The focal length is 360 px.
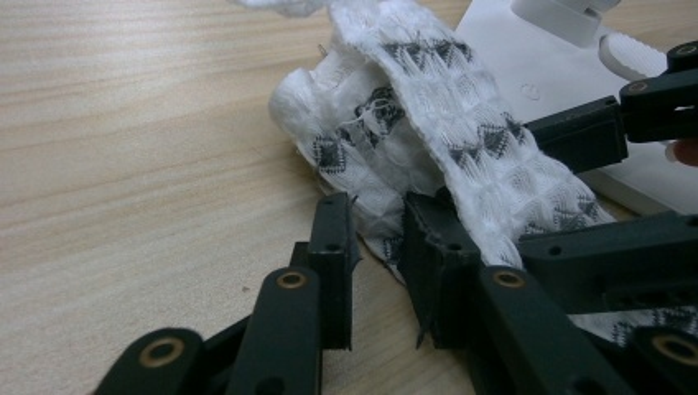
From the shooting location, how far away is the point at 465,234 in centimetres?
7.6

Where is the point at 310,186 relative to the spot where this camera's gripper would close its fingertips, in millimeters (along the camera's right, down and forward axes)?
(-23, -11, 10)

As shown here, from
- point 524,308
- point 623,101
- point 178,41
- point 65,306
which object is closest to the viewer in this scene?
point 524,308

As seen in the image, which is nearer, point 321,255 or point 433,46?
point 321,255

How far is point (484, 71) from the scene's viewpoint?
0.335 ft

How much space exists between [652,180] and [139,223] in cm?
19.3

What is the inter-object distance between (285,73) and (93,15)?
3.04 inches

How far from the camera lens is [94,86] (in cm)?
12.2

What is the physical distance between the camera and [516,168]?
0.302ft

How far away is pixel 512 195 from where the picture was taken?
0.089 metres

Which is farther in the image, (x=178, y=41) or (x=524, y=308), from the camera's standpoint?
(x=178, y=41)

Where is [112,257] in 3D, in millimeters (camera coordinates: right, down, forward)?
(-64, 16, 96)

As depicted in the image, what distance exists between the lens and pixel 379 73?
88mm

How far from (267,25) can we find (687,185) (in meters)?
0.194

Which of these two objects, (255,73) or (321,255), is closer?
(321,255)

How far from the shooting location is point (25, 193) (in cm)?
9.9

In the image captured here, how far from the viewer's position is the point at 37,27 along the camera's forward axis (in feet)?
0.426

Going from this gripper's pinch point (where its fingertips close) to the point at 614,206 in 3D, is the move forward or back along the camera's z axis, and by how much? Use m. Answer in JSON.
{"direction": "forward", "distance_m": 0.037}

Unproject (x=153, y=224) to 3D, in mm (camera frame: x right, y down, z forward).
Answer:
(-57, 8, 103)

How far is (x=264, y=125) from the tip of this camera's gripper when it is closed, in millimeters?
56

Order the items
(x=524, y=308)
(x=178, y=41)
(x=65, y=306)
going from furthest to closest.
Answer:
(x=178, y=41) → (x=65, y=306) → (x=524, y=308)

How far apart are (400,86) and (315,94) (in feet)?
0.081

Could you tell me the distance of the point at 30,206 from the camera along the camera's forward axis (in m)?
0.097

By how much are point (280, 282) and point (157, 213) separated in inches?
2.32

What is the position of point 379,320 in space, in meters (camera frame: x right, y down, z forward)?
(0.009, 0.036, 0.105)

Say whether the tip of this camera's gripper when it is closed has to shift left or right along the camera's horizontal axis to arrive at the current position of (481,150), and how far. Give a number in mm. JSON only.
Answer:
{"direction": "right", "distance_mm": 23}

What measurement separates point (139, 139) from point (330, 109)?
0.223 ft
